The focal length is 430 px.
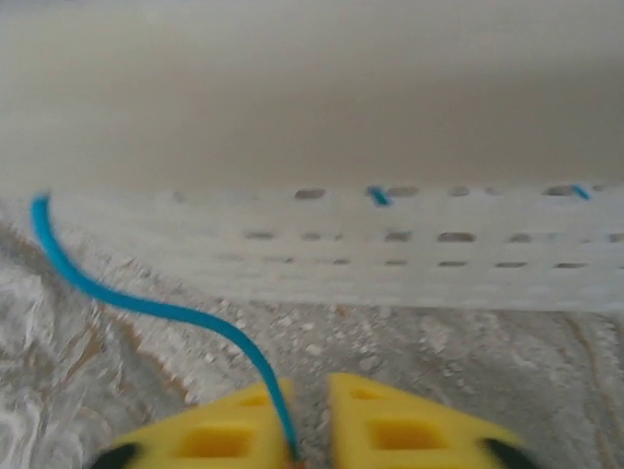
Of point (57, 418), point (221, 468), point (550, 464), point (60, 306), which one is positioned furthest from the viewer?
point (60, 306)

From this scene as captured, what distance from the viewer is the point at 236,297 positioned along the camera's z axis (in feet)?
0.44

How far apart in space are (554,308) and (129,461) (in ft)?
0.36

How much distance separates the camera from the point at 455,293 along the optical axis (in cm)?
11.0

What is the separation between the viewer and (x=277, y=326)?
0.423ft

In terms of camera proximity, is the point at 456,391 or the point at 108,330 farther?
the point at 108,330

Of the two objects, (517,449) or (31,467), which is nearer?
(517,449)

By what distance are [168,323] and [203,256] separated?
48 millimetres

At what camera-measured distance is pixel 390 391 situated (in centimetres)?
8.1

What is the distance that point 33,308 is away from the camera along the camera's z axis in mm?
145

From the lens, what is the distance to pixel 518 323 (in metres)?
0.12

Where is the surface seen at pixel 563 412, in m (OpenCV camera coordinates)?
(0.061, 0.044, 0.104)

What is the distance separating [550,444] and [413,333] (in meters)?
0.04

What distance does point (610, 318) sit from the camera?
116 mm

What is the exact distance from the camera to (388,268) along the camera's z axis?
96 millimetres

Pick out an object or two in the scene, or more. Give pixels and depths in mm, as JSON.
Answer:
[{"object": "table", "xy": [446, 366], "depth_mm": 115}]

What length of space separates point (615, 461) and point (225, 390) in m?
0.10

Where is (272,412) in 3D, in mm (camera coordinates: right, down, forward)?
(-7, 31, 73)
